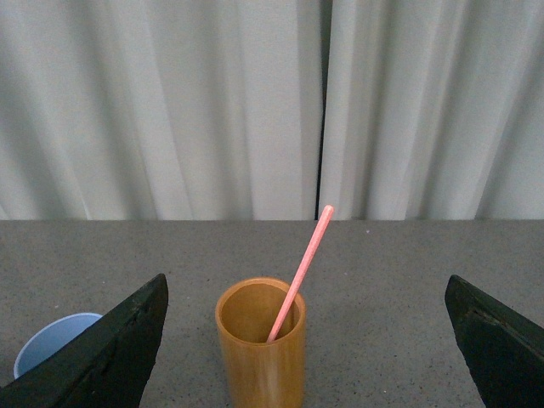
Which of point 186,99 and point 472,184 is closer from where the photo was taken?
point 186,99

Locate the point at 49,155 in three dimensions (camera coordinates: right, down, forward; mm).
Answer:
(-431, -101, 649)

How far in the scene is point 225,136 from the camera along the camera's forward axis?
0.616 metres

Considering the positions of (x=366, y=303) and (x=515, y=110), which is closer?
(x=366, y=303)

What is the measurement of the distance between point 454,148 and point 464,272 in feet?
0.750

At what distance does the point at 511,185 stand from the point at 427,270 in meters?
0.276

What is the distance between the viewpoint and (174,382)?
1.248ft

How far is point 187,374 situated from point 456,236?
50.9 centimetres

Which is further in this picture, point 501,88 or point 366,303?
point 501,88

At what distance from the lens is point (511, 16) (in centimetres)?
48.3

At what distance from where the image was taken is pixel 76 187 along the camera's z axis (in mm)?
652

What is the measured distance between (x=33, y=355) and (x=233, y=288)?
0.193 metres

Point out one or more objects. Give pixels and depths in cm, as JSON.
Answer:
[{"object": "blue cup", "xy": [48, 341], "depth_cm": 32.3}, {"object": "holder", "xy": [259, 344], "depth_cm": 27.4}]

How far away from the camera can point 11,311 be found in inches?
19.08

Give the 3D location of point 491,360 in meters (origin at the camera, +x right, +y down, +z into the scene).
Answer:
(0.053, 0.037, 0.081)

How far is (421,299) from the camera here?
482 millimetres

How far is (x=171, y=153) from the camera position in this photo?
0.600 meters

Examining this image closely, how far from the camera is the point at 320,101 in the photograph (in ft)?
1.860
